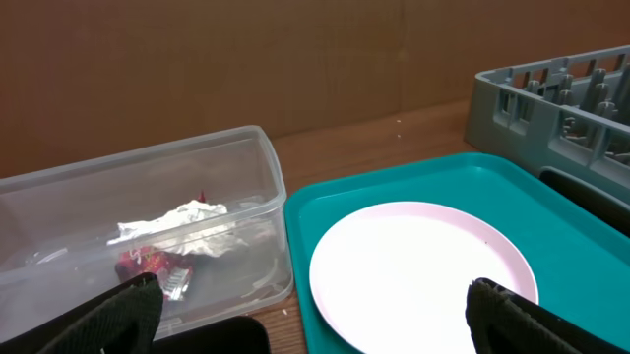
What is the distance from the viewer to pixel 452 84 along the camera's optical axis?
25.40 inches

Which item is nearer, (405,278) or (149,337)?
(149,337)

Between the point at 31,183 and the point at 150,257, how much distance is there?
0.707ft

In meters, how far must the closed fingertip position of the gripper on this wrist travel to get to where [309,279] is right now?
0.196

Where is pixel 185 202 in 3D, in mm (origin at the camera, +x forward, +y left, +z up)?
(404, 165, -30)

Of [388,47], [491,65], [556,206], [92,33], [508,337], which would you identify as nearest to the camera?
[508,337]

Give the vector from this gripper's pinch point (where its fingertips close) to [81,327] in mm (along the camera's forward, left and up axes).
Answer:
(-32, 46, 4)

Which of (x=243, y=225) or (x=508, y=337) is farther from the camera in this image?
(x=243, y=225)

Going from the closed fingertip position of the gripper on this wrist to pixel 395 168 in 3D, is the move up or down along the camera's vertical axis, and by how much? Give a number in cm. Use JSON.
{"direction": "up", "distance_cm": 4.6}

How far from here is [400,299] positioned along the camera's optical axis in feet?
0.894

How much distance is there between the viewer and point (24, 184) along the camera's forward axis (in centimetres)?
34.3

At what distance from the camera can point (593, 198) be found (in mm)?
325

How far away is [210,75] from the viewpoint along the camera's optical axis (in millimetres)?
533

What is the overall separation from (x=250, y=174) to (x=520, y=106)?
35.5cm

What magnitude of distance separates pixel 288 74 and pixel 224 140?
239 mm

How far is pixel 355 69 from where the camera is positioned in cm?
58.4

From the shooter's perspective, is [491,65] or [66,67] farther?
[491,65]

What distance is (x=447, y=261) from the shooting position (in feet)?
0.965

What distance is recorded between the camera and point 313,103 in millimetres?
596

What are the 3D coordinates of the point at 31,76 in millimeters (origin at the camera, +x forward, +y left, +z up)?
(478, 429, 154)

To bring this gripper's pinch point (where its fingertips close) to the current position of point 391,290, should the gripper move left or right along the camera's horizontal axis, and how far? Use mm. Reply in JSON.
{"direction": "right", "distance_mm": 67}

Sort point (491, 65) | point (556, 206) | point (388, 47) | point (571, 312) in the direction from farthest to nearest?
point (491, 65) → point (388, 47) → point (556, 206) → point (571, 312)

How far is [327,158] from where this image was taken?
517 mm

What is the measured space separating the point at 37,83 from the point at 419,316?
0.614 metres

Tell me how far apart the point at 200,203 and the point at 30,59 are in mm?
375

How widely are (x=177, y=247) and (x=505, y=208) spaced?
343 mm

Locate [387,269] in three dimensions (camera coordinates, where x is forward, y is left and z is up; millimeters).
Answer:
(298, -67, -86)
